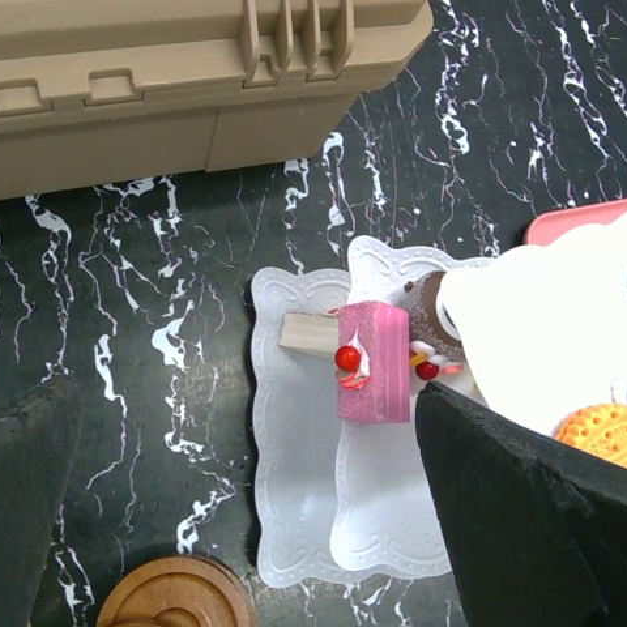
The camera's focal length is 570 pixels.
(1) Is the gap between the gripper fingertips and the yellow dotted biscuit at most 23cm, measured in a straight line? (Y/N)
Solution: Y
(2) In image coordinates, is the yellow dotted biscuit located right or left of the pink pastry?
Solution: right
